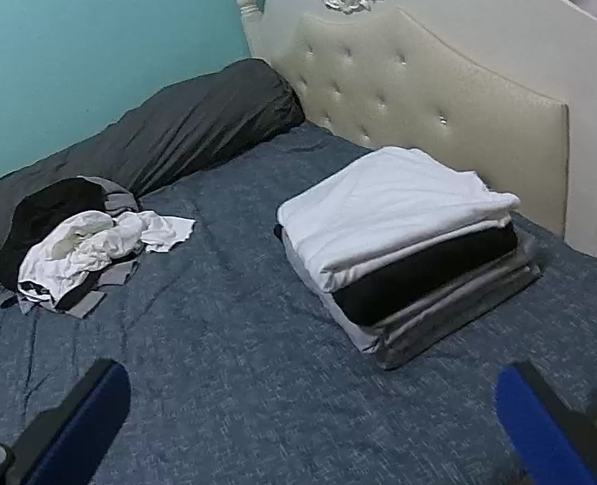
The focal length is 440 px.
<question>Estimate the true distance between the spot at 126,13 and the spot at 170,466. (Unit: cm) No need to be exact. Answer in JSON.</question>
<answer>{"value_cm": 134}</answer>
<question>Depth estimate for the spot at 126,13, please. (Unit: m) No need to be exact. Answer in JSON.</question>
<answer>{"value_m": 1.23}</answer>
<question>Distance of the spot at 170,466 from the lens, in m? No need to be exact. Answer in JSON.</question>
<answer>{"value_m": 0.45}</answer>
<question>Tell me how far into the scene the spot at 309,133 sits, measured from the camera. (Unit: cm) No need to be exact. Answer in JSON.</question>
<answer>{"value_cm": 115}</answer>
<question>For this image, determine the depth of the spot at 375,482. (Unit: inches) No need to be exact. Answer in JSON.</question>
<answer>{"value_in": 15}</answer>
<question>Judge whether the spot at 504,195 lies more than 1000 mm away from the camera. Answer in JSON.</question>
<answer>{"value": false}</answer>
